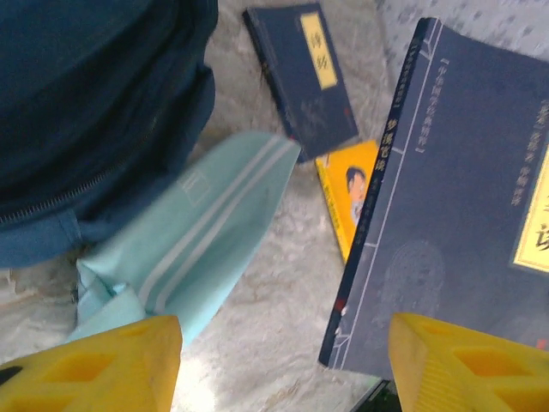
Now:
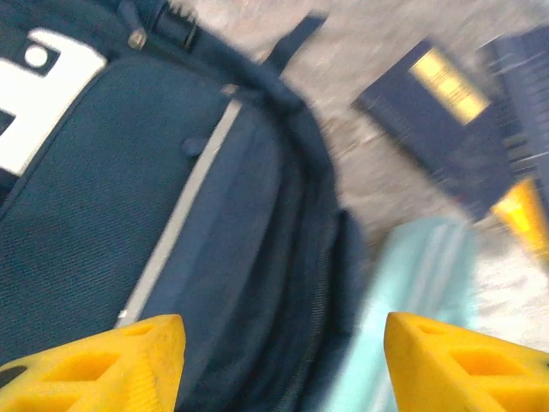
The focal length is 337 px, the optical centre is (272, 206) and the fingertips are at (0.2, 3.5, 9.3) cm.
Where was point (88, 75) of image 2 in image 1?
out of view
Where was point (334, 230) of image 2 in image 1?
[191, 78]
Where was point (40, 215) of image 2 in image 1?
out of view
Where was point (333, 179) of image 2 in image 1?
[210, 29]
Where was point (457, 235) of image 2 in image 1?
[285, 148]
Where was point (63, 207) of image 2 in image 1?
out of view
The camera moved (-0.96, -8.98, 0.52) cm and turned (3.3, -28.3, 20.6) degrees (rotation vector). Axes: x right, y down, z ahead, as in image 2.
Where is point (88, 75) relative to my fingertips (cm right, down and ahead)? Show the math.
In image 1: out of view, so can't triangulate
Estimated depth ≈ 25.1 cm
Right of the camera ≈ -13.8 cm
Down from the camera ≈ -9.9 cm
From the fingertips = (right, down, depth) - fingertips = (-13.8, -9.9, 25.1) - (0.2, 3.5, 9.3) = (-14.0, -13.4, 15.8) cm
Between the fingers? no
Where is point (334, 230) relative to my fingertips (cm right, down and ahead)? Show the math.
In image 1: (191, 78)
Lens distortion: small
Corrected for the turn = (191, 78) rotated by (-3.3, 28.3, -20.6) degrees = (322, 108)
Disparity in y = 108 - 230 = -122 px
Pixels from centre = 108 - 206 = -98 px
Depth = (focal length · move down - pixels from centre · move ahead) / disparity = (337 · (-8.98) - (-98) · 0.52) / (-122) = (-3026.26 - (-50.96)) / (-122) = -2975.3 / (-122) = 24.4 cm
Right of the camera = (x - centre x) · depth / focal length = (334 - 272) · 24.4 / 337 = 4.5 cm
Down from the camera = (y - centre y) · depth / focal length = (230 - 206) · 24.4 / 337 = 1.7 cm
From the fingertips = (right, down, depth) - fingertips = (4.5, 1.7, 24.4) - (0.2, 3.5, 9.3) = (4.3, -1.8, 15.1) cm
Between the fingers? no
